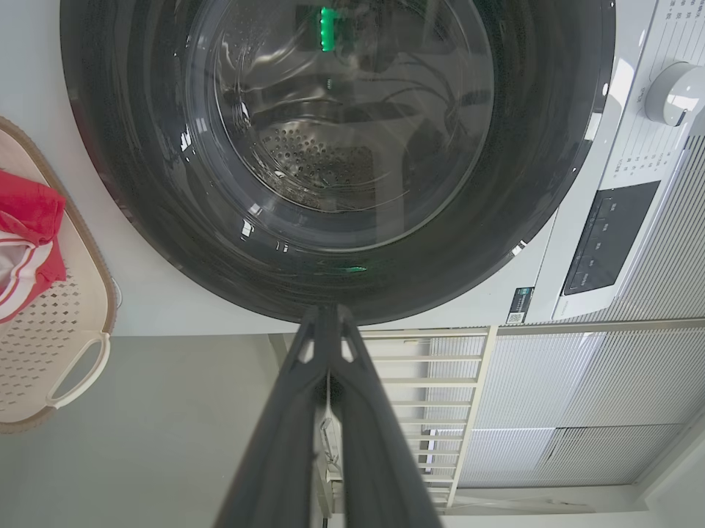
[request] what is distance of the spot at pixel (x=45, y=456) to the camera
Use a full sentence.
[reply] From the viewpoint of this photo, the spot at pixel (x=45, y=456) is 19.8 inches away.
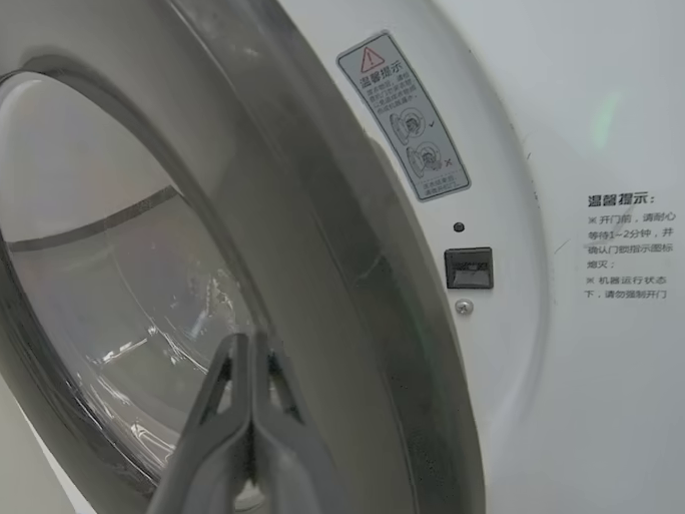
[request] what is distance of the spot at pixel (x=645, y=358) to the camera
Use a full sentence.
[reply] From the viewpoint of this photo, the spot at pixel (x=645, y=358) is 10.3 inches away.
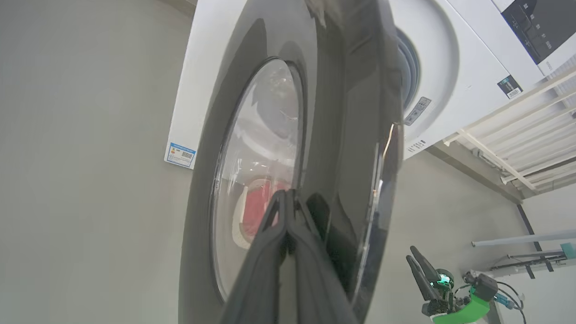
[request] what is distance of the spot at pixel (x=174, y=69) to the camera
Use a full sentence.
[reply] From the viewpoint of this photo, the spot at pixel (x=174, y=69) is 34.3 inches away.
